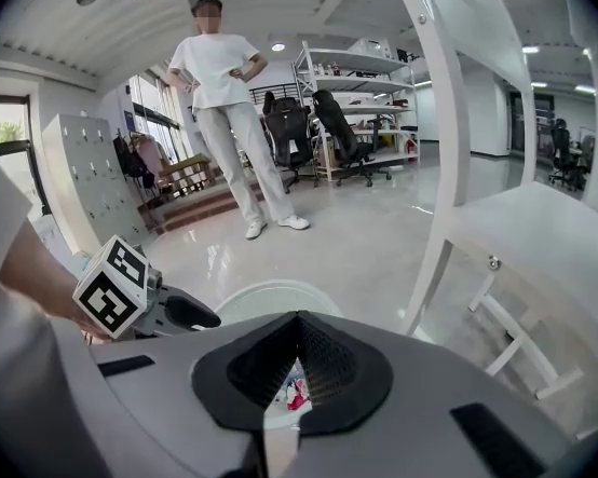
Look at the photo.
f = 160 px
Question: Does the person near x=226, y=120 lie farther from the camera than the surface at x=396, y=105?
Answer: No

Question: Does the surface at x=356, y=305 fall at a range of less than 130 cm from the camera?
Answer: Yes

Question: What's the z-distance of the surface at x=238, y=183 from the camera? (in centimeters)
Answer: 102.3 cm

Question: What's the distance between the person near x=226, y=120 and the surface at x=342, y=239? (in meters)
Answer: 1.003 m

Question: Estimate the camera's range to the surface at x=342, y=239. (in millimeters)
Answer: 918 mm

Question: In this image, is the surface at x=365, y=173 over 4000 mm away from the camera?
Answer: No

